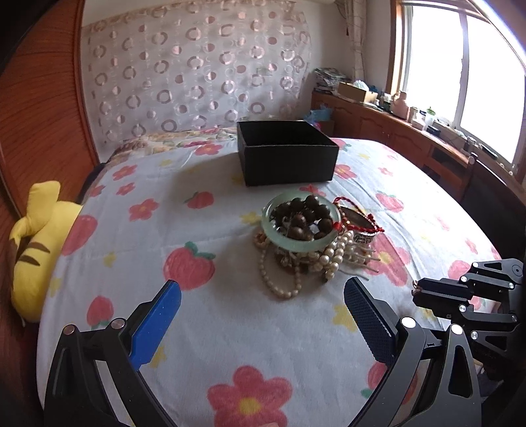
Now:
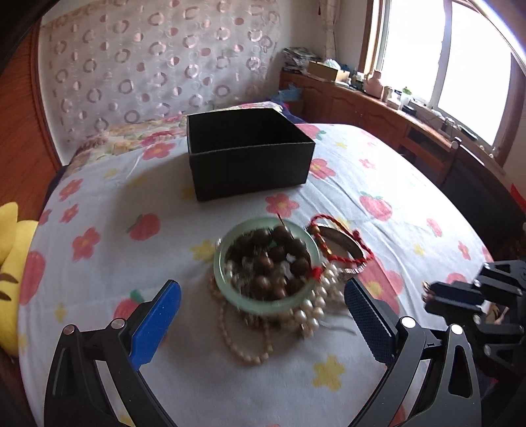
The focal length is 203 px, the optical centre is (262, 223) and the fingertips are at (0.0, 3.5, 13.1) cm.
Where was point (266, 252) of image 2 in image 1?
[300, 212]
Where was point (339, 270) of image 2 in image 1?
[355, 234]
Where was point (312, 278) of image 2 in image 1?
[334, 229]
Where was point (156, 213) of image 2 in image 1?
[210, 191]
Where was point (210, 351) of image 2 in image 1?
[249, 286]
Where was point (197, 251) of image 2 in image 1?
[245, 217]
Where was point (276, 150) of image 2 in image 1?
[309, 150]
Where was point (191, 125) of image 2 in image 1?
[241, 131]
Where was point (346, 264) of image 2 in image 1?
[361, 231]
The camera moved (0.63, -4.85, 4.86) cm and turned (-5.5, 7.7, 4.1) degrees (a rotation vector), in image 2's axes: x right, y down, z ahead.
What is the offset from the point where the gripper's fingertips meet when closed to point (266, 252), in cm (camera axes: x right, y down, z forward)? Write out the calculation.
Same point in image 1: (300, 212)
Lens distortion: small
Without the rotation = (300, 212) rotated by (5.5, -7.7, -4.1) degrees = (271, 191)
Disparity in y = 191 - 252 = -61 px
Pixels from centre = 191 - 223 = -32 px
Depth = (focal length · move down - pixels from centre · move ahead) / disparity = (203 · (-4.85) - (-32) · 4.86) / (-61) = (-984.55 - (-155.52)) / (-61) = -829.03 / (-61) = 13.6 cm
Right of the camera = (x - centre x) · depth / focal length = (266 - 262) · 13.6 / 203 = 0.3 cm
Down from the camera = (y - centre y) · depth / focal length = (252 - 223) · 13.6 / 203 = 1.9 cm
Offset = (right, down, depth) - fingertips = (0.3, 1.9, 13.6) - (0.0, 3.5, 13.1) = (0.3, -1.6, 0.5) cm
Is that point where the fingertips would close? maybe
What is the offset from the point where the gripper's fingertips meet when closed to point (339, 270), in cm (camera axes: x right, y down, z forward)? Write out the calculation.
Same point in image 1: (355, 234)
Lens distortion: small
Without the rotation = (355, 234) rotated by (5.5, -7.7, -4.1) degrees = (324, 209)
Disparity in y = 209 - 270 = -61 px
Pixels from centre = 209 - 223 = -14 px
Depth = (focal length · move down - pixels from centre · move ahead) / disparity = (203 · (-4.85) - (-14) · 4.86) / (-61) = (-984.55 - (-68.04)) / (-61) = -916.51 / (-61) = 15.0 cm
Right of the camera ≈ 6.1 cm
Down from the camera ≈ 3.7 cm
Offset = (right, down, depth) - fingertips = (6.1, 3.7, 15.0) - (0.0, 3.5, 13.1) = (6.1, 0.2, 1.9) cm
Is that point where the fingertips would close? no
